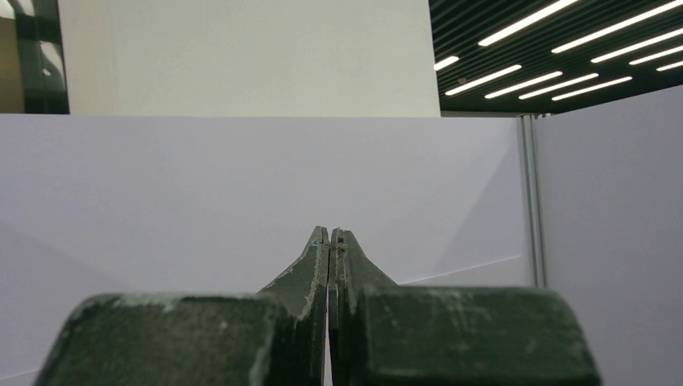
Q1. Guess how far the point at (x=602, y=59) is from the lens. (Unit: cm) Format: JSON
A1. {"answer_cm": 349.9}

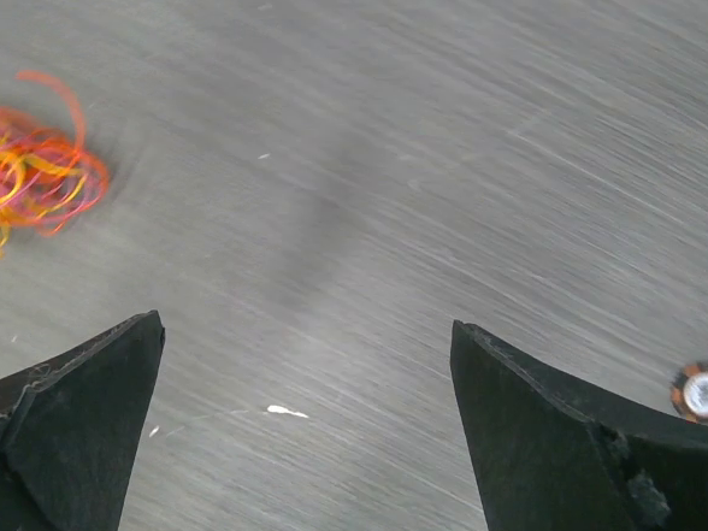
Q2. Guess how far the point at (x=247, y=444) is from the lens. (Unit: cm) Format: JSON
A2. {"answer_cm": 34.0}

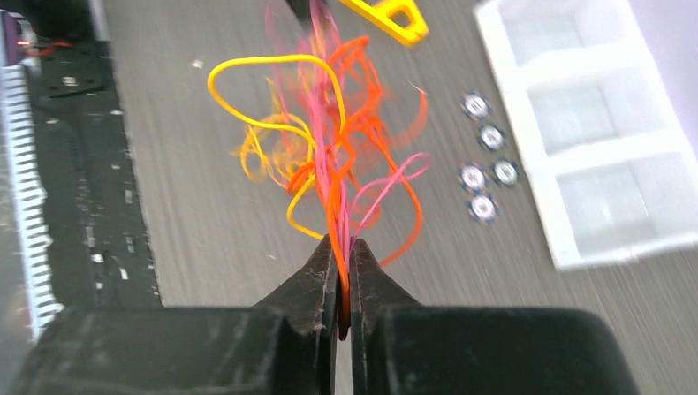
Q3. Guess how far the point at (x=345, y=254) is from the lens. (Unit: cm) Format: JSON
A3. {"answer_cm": 12.1}

